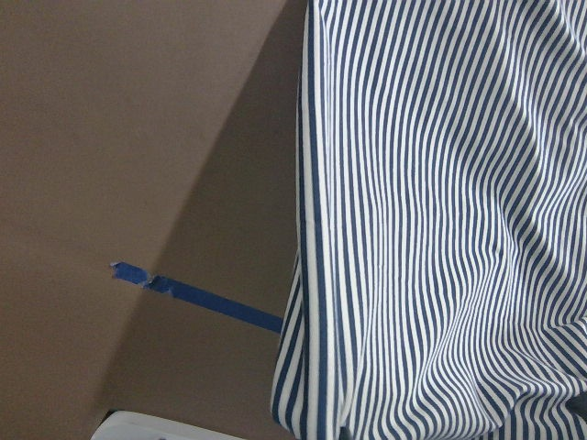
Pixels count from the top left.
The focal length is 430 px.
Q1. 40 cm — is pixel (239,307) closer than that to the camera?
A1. yes

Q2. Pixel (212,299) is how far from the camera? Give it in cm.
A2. roughly 26.6 cm

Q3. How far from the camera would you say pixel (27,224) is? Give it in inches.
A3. roughly 9.3 in

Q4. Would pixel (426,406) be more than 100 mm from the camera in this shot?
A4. yes

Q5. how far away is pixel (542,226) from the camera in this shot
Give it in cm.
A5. roughly 31.3 cm

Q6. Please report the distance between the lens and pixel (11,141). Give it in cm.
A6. roughly 22.9 cm

